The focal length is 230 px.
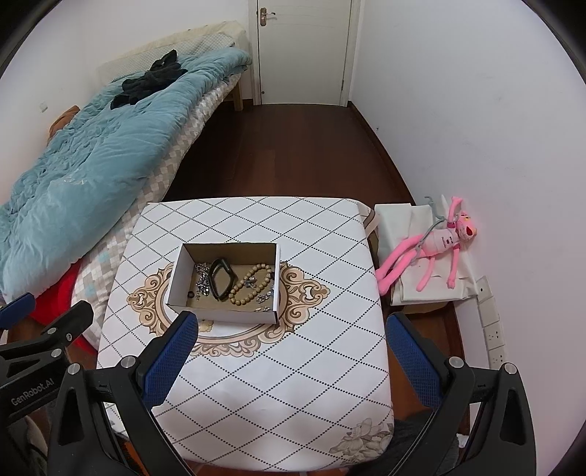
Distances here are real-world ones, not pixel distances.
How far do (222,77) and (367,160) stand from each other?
109.0cm

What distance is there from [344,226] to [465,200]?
1.878 ft

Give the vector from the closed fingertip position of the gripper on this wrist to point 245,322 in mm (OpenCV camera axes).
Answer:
(-78, 87, 229)

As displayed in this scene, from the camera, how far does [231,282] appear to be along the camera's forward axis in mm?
385

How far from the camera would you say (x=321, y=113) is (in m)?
1.76

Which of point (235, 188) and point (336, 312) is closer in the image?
point (336, 312)

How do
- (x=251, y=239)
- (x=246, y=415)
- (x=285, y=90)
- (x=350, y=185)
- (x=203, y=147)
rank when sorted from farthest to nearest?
(x=285, y=90) > (x=203, y=147) > (x=350, y=185) > (x=251, y=239) > (x=246, y=415)

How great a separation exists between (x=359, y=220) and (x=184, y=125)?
2.519 feet

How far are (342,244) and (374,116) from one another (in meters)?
1.45

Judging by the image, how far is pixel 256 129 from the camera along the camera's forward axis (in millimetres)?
1555

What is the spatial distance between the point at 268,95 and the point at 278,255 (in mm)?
2047

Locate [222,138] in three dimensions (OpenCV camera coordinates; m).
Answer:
(-0.513, -0.817, 1.483)

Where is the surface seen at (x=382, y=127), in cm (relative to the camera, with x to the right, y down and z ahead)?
(62.2, -82.6, 128.3)

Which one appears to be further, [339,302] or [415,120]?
[415,120]

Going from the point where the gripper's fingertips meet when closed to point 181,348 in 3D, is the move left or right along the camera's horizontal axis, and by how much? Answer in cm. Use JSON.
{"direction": "left", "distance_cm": 5.0}

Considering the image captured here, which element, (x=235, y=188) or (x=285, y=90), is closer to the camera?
(x=235, y=188)

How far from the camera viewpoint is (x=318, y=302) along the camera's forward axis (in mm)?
388

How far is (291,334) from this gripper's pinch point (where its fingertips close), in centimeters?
24.9

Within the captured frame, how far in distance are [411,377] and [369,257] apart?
38.3cm

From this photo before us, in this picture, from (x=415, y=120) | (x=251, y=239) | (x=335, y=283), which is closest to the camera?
(x=335, y=283)

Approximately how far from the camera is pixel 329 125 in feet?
5.34

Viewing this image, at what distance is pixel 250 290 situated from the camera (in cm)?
39.6

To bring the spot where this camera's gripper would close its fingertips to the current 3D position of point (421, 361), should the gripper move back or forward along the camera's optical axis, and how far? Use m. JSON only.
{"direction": "back", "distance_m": 0.059}

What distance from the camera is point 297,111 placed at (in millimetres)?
1772

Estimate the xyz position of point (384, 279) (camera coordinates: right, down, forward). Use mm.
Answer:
(300, 100, 683)

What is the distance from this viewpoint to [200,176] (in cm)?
123.8

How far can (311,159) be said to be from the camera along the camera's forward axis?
1335 mm
